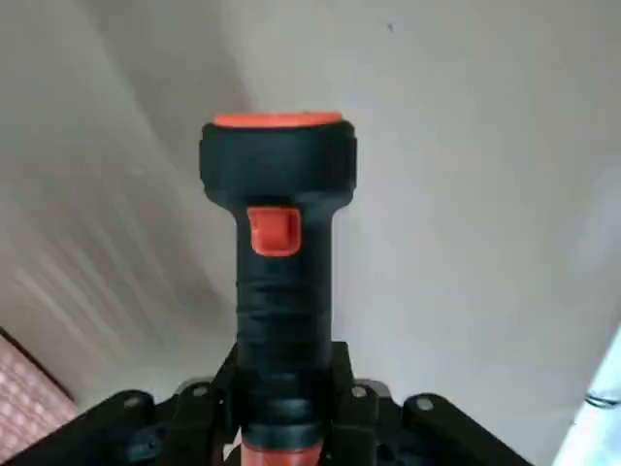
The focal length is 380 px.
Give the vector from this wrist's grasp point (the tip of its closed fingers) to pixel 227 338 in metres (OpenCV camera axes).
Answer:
(-0.088, 0.063, 0.272)

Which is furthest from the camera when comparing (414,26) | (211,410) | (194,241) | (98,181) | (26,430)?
(26,430)

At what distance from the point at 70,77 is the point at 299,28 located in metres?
0.161

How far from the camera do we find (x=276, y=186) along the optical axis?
107 millimetres

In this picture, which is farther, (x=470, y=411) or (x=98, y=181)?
(x=470, y=411)

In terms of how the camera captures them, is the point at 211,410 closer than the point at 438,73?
Yes

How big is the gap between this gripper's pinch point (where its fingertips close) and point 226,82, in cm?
20.5

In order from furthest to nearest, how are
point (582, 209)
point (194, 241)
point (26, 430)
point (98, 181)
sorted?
point (26, 430) → point (582, 209) → point (194, 241) → point (98, 181)

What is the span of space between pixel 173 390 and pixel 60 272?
0.212 m

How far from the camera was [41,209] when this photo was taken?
312mm

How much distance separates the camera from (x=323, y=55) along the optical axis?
265 millimetres

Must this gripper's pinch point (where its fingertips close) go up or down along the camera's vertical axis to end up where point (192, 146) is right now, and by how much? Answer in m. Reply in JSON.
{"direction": "up", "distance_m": 0.123}

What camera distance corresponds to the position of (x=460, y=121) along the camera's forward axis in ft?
0.998

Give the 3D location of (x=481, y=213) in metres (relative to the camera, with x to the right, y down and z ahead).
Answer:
(0.163, -0.024, 0.360)

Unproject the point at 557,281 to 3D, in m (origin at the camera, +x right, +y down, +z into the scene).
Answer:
(0.279, 0.049, 0.425)

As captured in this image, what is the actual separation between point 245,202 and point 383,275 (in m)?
0.304

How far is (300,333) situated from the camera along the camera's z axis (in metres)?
0.121

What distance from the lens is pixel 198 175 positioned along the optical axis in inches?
12.15

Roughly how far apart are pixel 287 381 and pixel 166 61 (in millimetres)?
235

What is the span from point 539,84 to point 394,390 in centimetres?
40.5

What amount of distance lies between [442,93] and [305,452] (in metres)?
0.268

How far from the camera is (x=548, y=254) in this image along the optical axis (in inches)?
15.73

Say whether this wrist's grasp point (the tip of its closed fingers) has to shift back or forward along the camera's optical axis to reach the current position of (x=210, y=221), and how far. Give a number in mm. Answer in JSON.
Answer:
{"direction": "forward", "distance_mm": 180}

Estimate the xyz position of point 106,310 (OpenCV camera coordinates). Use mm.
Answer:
(-213, 74, 386)

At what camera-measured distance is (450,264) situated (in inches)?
15.55

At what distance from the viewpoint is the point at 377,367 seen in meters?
0.483

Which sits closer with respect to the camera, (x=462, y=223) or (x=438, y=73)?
(x=438, y=73)
